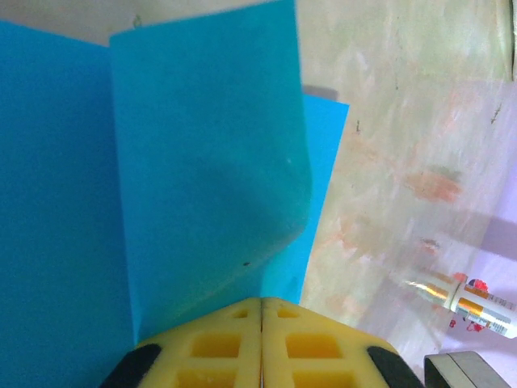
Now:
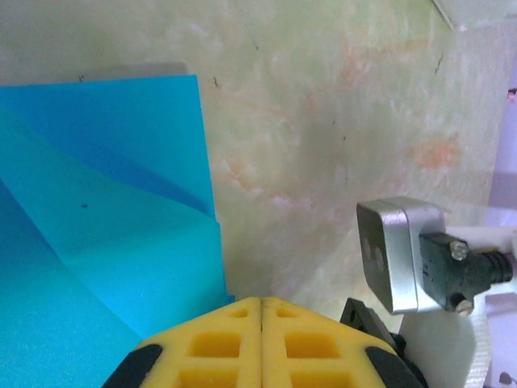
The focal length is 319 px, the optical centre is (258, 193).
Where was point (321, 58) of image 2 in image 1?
[433, 103]
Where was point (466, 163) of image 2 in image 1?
[480, 210]
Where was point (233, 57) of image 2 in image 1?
[378, 98]
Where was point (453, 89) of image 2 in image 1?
[495, 139]
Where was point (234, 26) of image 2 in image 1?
[388, 60]
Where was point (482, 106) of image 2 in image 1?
[504, 156]
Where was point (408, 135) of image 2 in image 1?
[459, 185]
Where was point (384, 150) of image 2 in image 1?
[441, 201]
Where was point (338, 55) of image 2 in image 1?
[444, 101]
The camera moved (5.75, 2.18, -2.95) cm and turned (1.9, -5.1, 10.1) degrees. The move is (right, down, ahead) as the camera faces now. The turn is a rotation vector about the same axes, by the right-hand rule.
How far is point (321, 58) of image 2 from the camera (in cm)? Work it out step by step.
Same point in image 1: (433, 103)
Lens distortion: small
Corrected for the turn = (433, 103) rotated by (-1.9, 5.1, -10.1) degrees = (451, 77)
Parallax in x = 451 - 321 = 130 px
Pixels from centre = 451 - 258 = 193 px
Depth = (focal length * move right - pixels from centre * move ahead) / parallax = (319 * 5.75 - 193 * (-2.95)) / 130 = (1834.25 - (-569.35)) / 130 = 2403.6 / 130 = 18.5 cm
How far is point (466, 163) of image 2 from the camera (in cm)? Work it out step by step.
Same point in image 1: (480, 210)
Lens distortion: small
Corrected for the turn = (480, 210) rotated by (-1.9, 5.1, -10.1) degrees = (525, 178)
Parallax in x = 525 - 466 = 59 px
Pixels from centre = 525 - 258 = 267 px
Depth = (focal length * move right - pixels from centre * move ahead) / parallax = (319 * 5.75 - 267 * (-2.95)) / 59 = (1834.25 - (-787.65)) / 59 = 2621.9 / 59 = 44.4 cm
